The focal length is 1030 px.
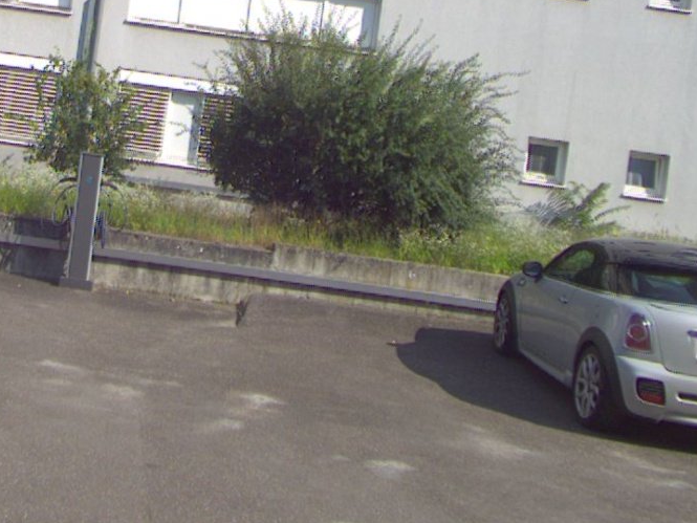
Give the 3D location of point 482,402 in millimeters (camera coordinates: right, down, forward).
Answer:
(1008, 1066, 8783)

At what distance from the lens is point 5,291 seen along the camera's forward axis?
10231 millimetres

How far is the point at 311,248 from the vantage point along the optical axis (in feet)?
39.9

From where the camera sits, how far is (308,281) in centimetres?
1212

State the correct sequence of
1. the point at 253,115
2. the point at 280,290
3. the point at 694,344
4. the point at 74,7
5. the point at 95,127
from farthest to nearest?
the point at 74,7 → the point at 95,127 → the point at 253,115 → the point at 280,290 → the point at 694,344

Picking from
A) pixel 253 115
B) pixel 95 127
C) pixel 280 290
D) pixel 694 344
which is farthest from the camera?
pixel 95 127

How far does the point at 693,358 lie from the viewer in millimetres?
8097

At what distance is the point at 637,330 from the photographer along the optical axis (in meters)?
8.15

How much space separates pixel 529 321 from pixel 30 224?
5.45 metres

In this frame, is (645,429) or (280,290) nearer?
(645,429)

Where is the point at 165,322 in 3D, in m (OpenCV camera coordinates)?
(-1.77, 0.58, 9.96)

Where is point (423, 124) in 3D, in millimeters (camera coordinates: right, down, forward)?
(831, -1531, 12337)

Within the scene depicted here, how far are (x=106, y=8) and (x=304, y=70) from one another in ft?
18.0

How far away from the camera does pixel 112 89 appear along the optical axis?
14904mm

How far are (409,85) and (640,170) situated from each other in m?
7.51

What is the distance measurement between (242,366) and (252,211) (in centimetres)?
713

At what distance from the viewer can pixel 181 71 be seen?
55.7 ft

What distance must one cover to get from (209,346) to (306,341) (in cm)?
119

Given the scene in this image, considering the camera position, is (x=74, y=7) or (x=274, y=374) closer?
(x=274, y=374)

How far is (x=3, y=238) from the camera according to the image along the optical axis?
37.3 feet

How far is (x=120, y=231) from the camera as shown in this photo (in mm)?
11644

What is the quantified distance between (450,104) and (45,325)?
6.36 meters

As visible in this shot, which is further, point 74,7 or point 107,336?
point 74,7
